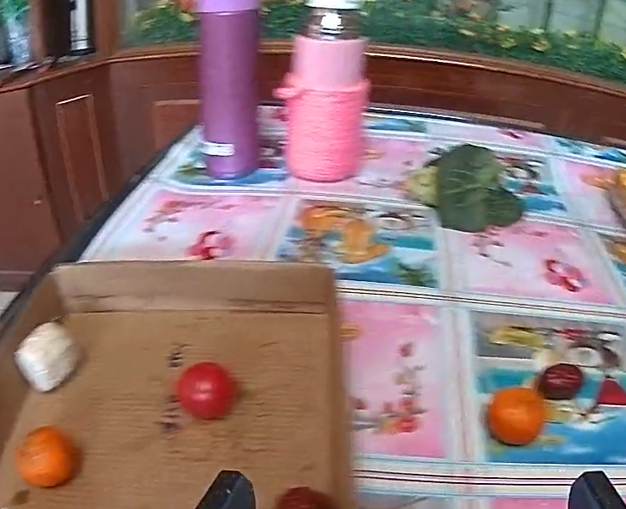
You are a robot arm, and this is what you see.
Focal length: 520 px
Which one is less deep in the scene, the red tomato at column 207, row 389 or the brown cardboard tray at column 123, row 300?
The red tomato.

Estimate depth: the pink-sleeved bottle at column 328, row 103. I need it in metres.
0.476m.

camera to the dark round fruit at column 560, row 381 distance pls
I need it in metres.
0.274m.

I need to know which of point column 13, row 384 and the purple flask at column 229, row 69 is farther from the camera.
The purple flask at column 229, row 69.

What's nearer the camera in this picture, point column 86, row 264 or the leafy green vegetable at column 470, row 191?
Point column 86, row 264.

